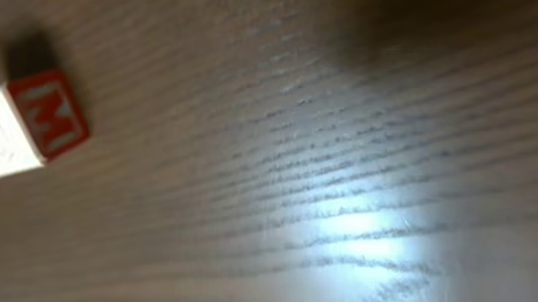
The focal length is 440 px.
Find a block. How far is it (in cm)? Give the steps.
Location: (19, 120)
Edge pixels: (7, 84), (34, 167)
Apparent span = √((34 - 7)² + (167 - 84)²) = 87 px
Actual span ≈ 2.9 cm
Distance from the camera = focal length · actual span / apparent span = 440 · 2.9 / 87 = 14.7 cm
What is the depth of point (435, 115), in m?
0.136
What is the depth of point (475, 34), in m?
0.123
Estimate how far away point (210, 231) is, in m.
0.183
